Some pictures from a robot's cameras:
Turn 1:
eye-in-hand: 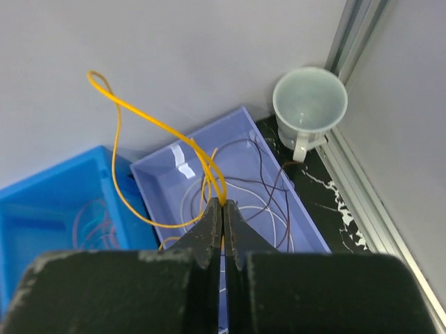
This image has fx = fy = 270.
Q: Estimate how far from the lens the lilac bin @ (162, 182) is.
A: Relative to the camera, the lilac bin @ (162, 182) sits at a depth of 16.1 in.
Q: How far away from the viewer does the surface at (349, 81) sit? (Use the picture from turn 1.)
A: The surface at (349, 81) appears at a camera distance of 13.2 in.
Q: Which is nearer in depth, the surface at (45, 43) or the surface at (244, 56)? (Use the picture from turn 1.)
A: Of the surface at (45, 43) and the surface at (244, 56), the lower depth value goes to the surface at (45, 43).
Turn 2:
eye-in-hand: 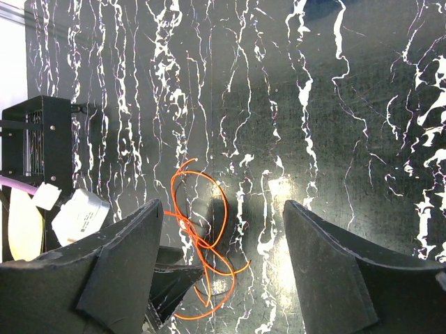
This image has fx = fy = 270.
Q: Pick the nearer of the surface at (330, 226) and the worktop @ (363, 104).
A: Looking at the surface at (330, 226) and the worktop @ (363, 104), the camera sits closer to the surface at (330, 226).
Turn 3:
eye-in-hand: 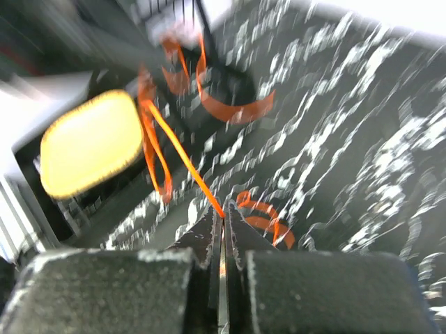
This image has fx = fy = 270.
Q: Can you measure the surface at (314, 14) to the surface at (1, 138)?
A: Straight-line distance, the surface at (314, 14) to the surface at (1, 138): 27.5 in.
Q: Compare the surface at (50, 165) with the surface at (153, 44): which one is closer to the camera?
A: In the depth comparison of the surface at (50, 165) and the surface at (153, 44), the closer one is the surface at (153, 44).
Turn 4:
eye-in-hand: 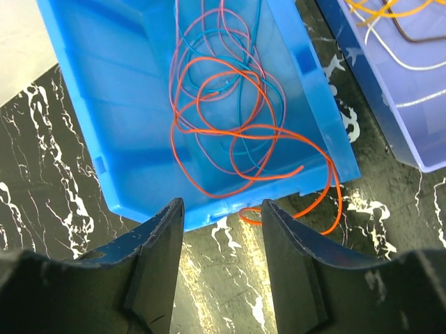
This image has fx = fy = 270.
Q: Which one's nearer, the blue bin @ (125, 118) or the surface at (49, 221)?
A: Between the blue bin @ (125, 118) and the surface at (49, 221), the lens is nearest to the blue bin @ (125, 118).
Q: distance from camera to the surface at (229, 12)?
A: Relative to the camera, the surface at (229, 12) sits at a depth of 9.6 in.
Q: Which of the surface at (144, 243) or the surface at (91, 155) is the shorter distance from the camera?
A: Between the surface at (144, 243) and the surface at (91, 155), the one closer to the camera is the surface at (144, 243).
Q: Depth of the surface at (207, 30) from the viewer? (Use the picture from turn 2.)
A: The surface at (207, 30) lies at roughly 14.4 in from the camera.
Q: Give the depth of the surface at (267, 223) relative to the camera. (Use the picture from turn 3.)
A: The camera's distance to the surface at (267, 223) comes out to 15.9 in.
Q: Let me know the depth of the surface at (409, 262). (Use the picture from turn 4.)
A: The photo places the surface at (409, 262) at a depth of 1.4 in.
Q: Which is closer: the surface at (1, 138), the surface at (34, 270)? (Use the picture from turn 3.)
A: The surface at (1, 138) and the surface at (34, 270) differ in depth, and the closer of them is the surface at (34, 270).
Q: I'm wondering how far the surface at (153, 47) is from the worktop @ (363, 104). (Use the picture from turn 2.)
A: The distance separating the worktop @ (363, 104) and the surface at (153, 47) is roughly 12.7 in.
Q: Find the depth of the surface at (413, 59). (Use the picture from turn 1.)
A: The distance from the camera to the surface at (413, 59) is 9.2 in.
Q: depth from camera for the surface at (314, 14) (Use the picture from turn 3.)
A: The surface at (314, 14) lies at roughly 23.7 in from the camera.
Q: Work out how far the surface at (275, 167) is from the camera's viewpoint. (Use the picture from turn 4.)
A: The z-distance from the camera to the surface at (275, 167) is 9.6 in.
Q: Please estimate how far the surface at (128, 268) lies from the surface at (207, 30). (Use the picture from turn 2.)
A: The actual distance between the surface at (128, 268) and the surface at (207, 30) is close to 13.8 in.
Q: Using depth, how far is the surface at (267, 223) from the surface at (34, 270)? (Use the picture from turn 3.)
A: Straight-line distance, the surface at (267, 223) to the surface at (34, 270): 15.2 in.
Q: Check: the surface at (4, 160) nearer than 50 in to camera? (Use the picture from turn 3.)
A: yep
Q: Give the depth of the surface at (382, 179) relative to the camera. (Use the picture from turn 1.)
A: From where the picture was taken, the surface at (382, 179) is about 14.0 in away.
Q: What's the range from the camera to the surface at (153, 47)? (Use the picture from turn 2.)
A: The depth of the surface at (153, 47) is 16.8 in.
